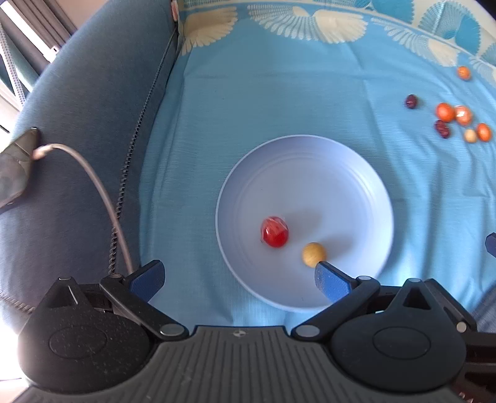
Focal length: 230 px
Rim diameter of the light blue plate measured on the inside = 18.5 centimetres
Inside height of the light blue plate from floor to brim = 1.8 centimetres
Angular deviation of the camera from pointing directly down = 20°
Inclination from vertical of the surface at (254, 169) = 60°
